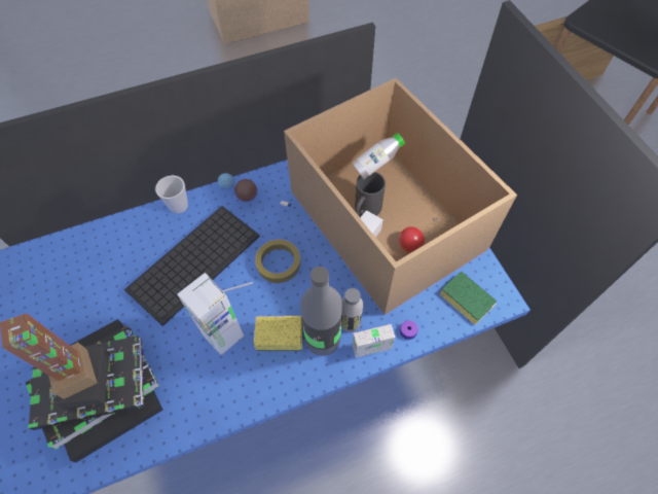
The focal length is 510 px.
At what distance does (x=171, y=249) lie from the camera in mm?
1185

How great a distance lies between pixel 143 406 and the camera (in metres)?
0.964

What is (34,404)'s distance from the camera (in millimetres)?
951

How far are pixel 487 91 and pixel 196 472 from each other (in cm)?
141.5

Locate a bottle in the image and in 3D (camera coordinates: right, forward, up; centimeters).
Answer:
(321, 314), at (-1.4, 89.5, -11.9)

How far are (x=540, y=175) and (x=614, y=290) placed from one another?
87.2 cm

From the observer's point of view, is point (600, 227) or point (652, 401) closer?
point (600, 227)

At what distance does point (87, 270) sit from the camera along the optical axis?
1.175 m

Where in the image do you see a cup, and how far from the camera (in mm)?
(171, 189), 1245 mm

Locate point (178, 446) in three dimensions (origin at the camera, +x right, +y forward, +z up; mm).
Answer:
(-291, 979, -384)

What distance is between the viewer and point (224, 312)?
951 millimetres

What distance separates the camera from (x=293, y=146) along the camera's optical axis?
1.090m

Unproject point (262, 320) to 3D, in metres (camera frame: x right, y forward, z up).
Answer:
(-0.140, 1.067, -0.155)

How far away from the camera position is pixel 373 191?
1251 mm

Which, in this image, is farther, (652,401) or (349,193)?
(652,401)

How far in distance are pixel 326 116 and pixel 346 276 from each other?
361 millimetres

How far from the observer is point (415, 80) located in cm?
244.5

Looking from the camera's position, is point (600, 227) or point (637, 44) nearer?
point (600, 227)

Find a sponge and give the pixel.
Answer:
(468, 297)

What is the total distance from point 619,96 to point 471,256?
69.60 inches
